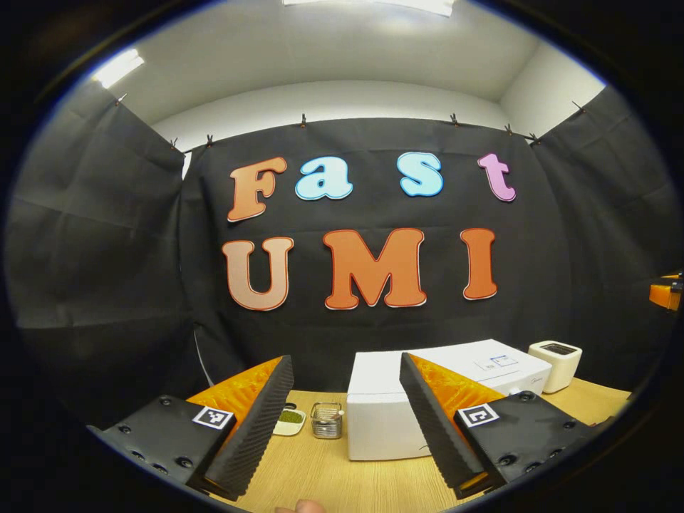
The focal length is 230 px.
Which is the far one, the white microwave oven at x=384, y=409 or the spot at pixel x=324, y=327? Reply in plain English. Given the white microwave oven at x=384, y=409 and the spot at pixel x=324, y=327, the farther one from the lens is the spot at pixel x=324, y=327.
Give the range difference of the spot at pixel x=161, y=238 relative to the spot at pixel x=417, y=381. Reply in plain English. Along the optical axis, the spot at pixel x=161, y=238 is offset behind the spot at pixel x=417, y=381 by 66.7 cm.
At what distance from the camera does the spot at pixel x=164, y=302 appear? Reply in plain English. The camera depth at the spot at pixel x=164, y=302 is 71.5 cm.
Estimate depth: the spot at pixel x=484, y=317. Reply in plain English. In camera coordinates, the spot at pixel x=484, y=317 has a depth of 72.4 cm.
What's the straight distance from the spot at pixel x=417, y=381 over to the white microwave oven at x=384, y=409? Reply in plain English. The 3D distance between the spot at pixel x=417, y=381 and the white microwave oven at x=384, y=409 comes to 28.1 cm.
